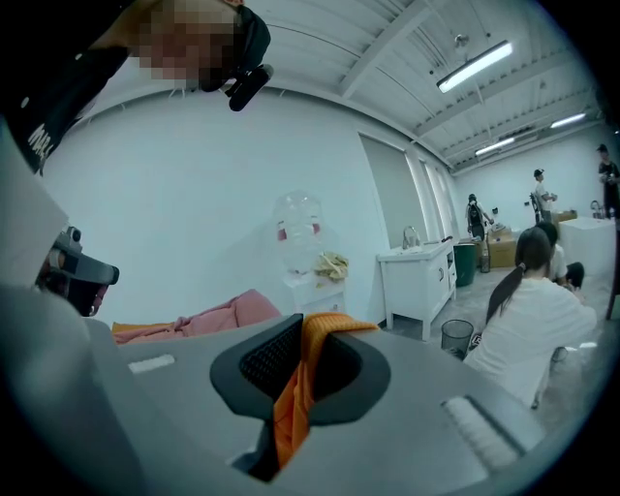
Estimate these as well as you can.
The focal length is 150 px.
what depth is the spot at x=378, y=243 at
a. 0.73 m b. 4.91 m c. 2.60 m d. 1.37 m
d
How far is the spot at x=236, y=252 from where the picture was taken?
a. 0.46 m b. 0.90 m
b
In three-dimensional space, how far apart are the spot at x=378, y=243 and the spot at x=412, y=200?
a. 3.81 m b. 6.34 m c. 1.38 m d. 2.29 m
c
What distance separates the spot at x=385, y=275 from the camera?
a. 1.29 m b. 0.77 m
a
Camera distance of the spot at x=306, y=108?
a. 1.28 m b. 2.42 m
a
